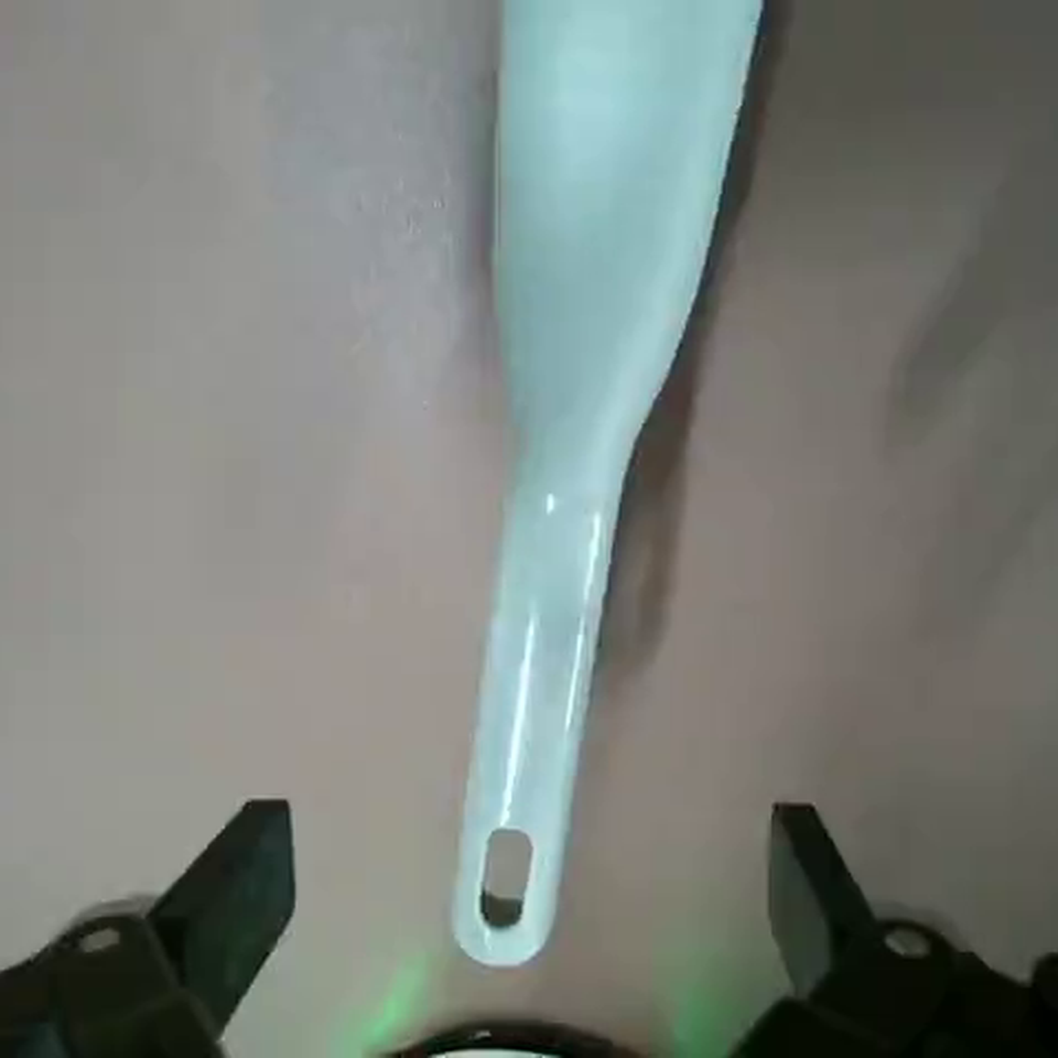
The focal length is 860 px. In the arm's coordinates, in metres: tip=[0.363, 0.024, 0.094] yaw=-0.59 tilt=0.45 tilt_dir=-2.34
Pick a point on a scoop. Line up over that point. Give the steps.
Scoop: pixel (618, 89)
Where the gripper would land: (561, 675)
Offset right in the image ≈ 0.010 m
Offset up in the image ≈ 0.113 m
Image right, in the arm's axes = (cos(yaw), sin(yaw)) = (cos(-0.59), sin(-0.59)) = (0.831, -0.556)
Image up, in the arm's axes = (-sin(yaw), cos(yaw)) = (0.556, 0.831)
Move = offset right × image right + offset up × image up = 0.010 × (0.831, -0.556) + 0.113 × (0.556, 0.831) = (0.071, 0.088) m
Target = tip + move = (0.363, 0.024) + (0.071, 0.088) = (0.434, 0.112) m
Length of the move = √(0.071² + 0.088²) = 0.113 m
Lined up before moving (within 0.02 m)? 0.113 ≥ 0.02, so no
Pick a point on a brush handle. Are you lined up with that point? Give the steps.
Brush handle: pixel (556, 556)
Where the gripper would land: (561, 675)
Offset right in the image ≈ -0.002 m
Offset up in the image ≈ 0.023 m
Image right, in the arm's axes = (cos(yaw), sin(yaw)) = (cos(-0.59), sin(-0.59)) = (0.831, -0.556)
Image up, in the arm's axes = (-sin(yaw), cos(yaw)) = (0.556, 0.831)
Move = offset right × image right + offset up × image up = -0.002 × (0.831, -0.556) + 0.023 × (0.556, 0.831) = (0.011, 0.020) m
Target = tip + move = (0.363, 0.024) + (0.011, 0.020) = (0.374, 0.044) m
Length of the move = √(0.011² + 0.020²) = 0.023 m
Lined up (within 0.02 m)? 0.023 ≥ 0.02, so no
